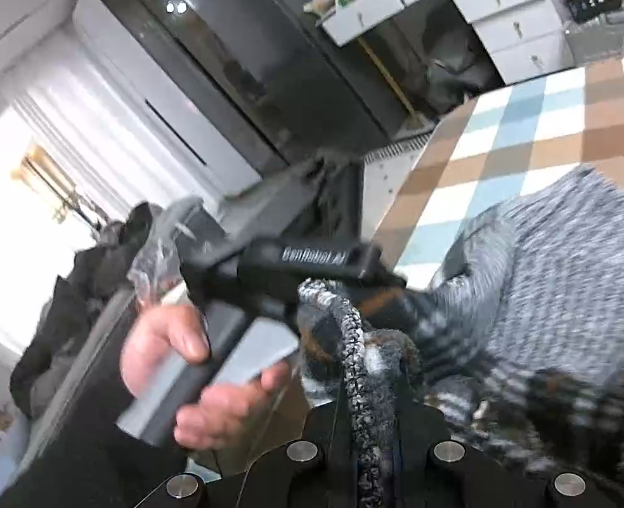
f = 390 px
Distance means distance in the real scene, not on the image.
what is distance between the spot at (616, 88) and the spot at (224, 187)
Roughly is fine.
Roughly 302 cm in a straight line.

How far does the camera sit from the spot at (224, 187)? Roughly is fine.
314 cm from the camera.

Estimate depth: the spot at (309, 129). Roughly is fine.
The spot at (309, 129) sits about 205 cm away.

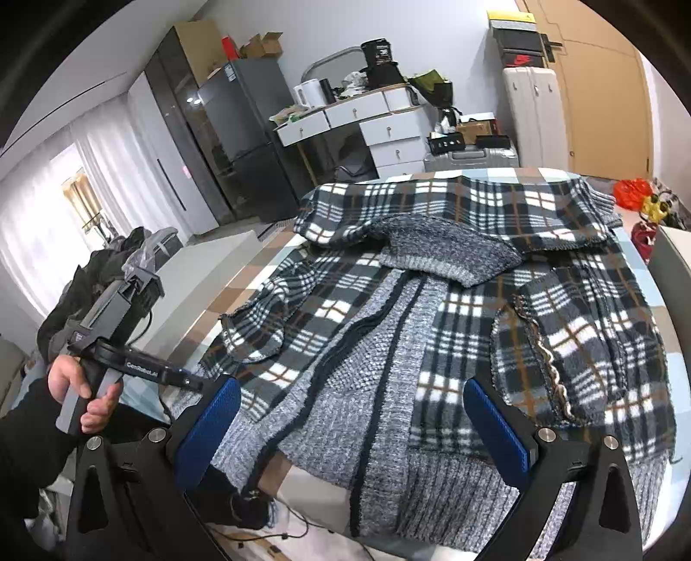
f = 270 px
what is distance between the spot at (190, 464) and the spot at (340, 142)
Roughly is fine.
Roughly 217 cm in a straight line.

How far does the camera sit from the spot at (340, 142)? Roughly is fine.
181 cm from the camera.

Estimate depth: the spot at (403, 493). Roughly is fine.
The spot at (403, 493) sits about 14 cm away.

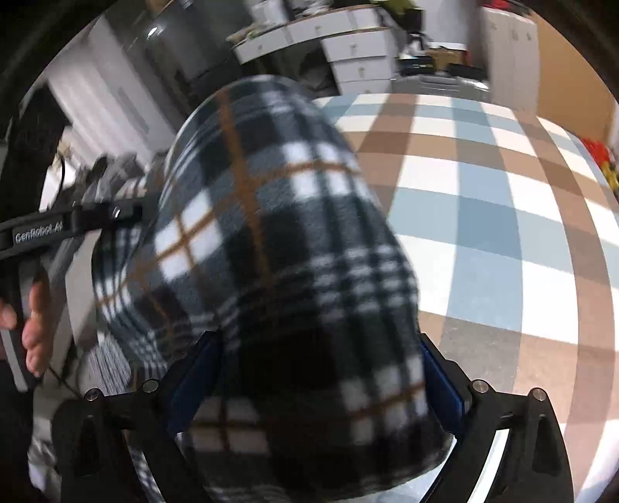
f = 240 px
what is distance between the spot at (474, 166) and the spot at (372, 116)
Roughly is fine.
Roughly 19 cm in a straight line.

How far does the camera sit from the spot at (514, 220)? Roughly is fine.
15 cm from the camera.

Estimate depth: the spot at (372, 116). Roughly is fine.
The spot at (372, 116) sits about 31 cm away.

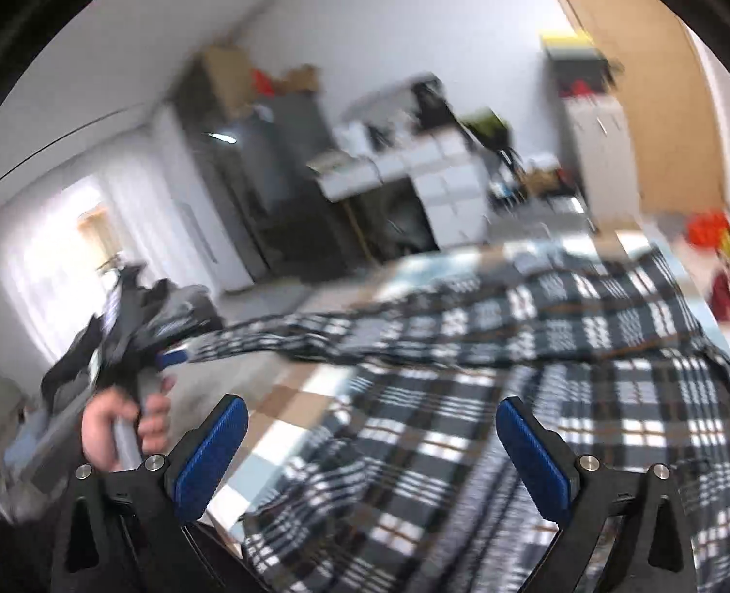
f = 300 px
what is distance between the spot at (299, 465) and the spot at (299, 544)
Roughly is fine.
Roughly 10 cm in a straight line.

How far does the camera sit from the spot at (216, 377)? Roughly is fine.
46 cm from the camera.

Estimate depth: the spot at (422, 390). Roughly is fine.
The spot at (422, 390) sits about 32 cm away.

